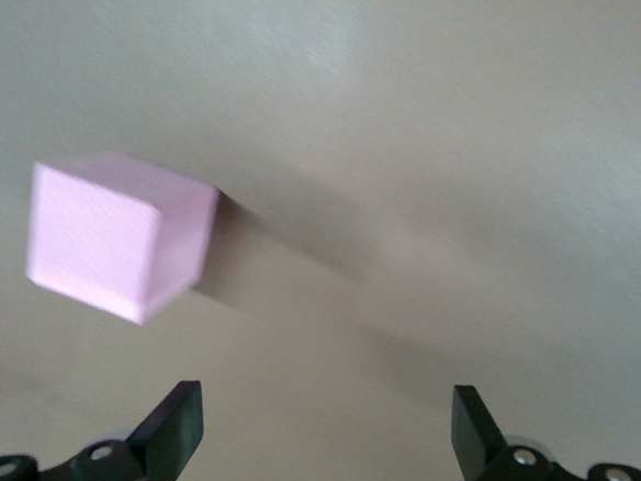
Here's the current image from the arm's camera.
[request] What horizontal-and-vertical displacement aligns the gripper with the pink block at (x=121, y=224)?
(1) 9.5 centimetres to the right, 6.9 centimetres up (2) 9.5 centimetres to the left, 6.9 centimetres up (3) 9.5 centimetres to the left, 6.9 centimetres down (4) 9.5 centimetres to the right, 6.9 centimetres down
[reply] (2) 9.5 centimetres to the left, 6.9 centimetres up
[request] How far ahead of the fingertips, along the approach axis, is the pink block at (x=121, y=224)?
(1) 3.3 centimetres (2) 5.1 centimetres
[reply] (1) 3.3 centimetres
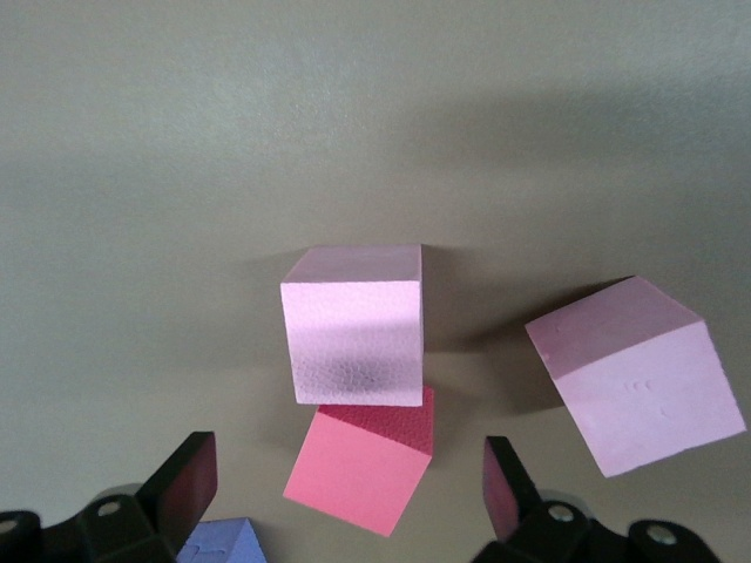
[request] What horizontal-and-vertical displacement aligns the gripper with the purple-blue block at (x=220, y=540)?
(1) 10.0 centimetres to the left, 12.5 centimetres up (2) 10.0 centimetres to the left, 12.5 centimetres down (3) 10.0 centimetres to the right, 12.5 centimetres down (4) 10.0 centimetres to the right, 12.5 centimetres up
[reply] (2) 10.0 centimetres to the left, 12.5 centimetres down
[request] How far ahead of the fingertips, along the approach axis, is the deep pink block at (x=364, y=458)?
(1) 55.6 centimetres (2) 26.0 centimetres (3) 5.7 centimetres (4) 12.2 centimetres
[reply] (3) 5.7 centimetres
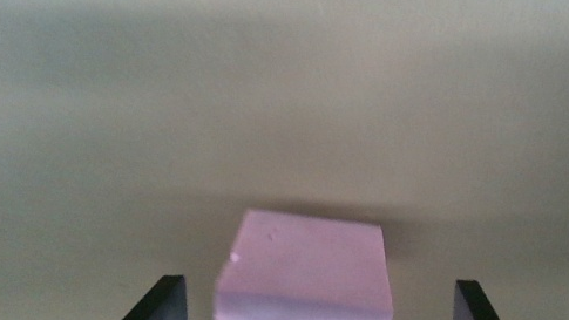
[request] What horizontal-and-vertical displacement aligns the gripper with the pale pink block at (x=303, y=292)?
[reply] 0.5 centimetres to the left, 0.8 centimetres up
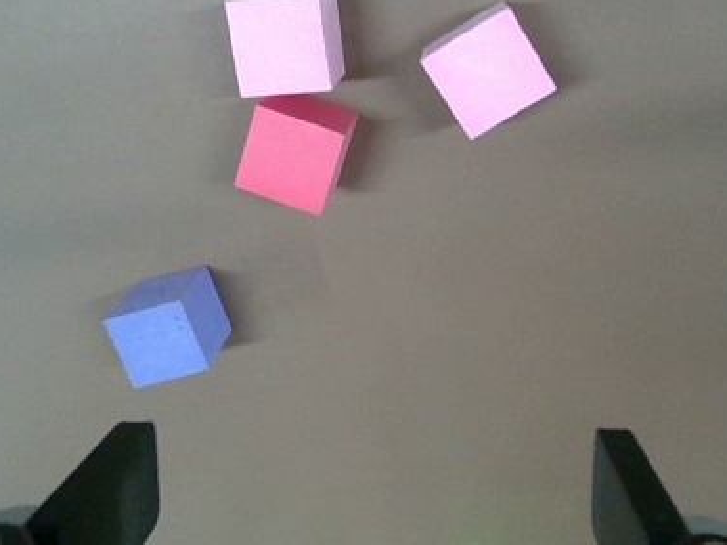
[request] What horizontal-and-vertical displacement aligns the gripper with the pale pink block at (x=287, y=48)?
(1) 7.3 centimetres to the left, 12.1 centimetres down (2) 7.3 centimetres to the right, 12.1 centimetres down (3) 7.3 centimetres to the left, 12.1 centimetres up (4) 7.3 centimetres to the right, 12.1 centimetres up
[reply] (3) 7.3 centimetres to the left, 12.1 centimetres up
